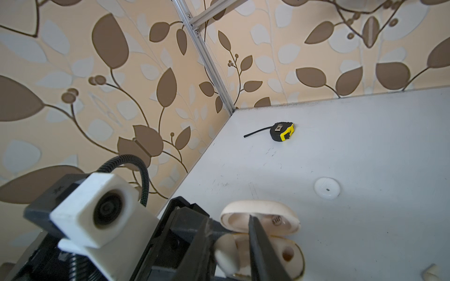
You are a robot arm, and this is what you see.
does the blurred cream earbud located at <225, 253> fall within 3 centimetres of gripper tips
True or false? true
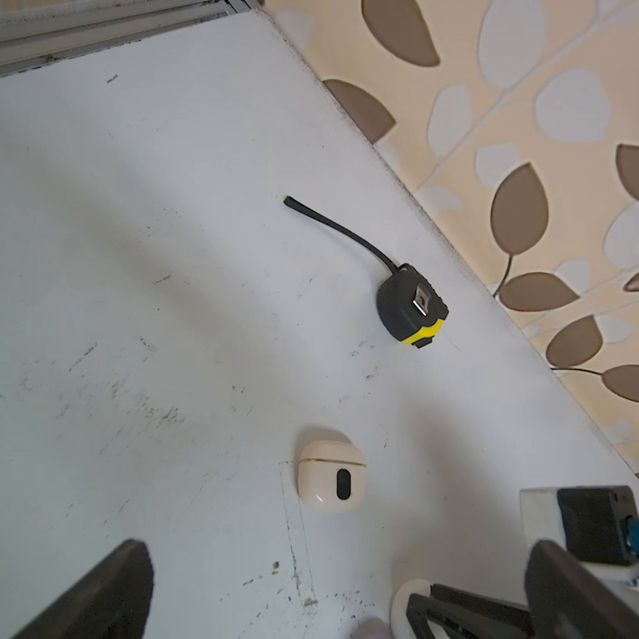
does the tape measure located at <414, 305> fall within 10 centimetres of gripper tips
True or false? false
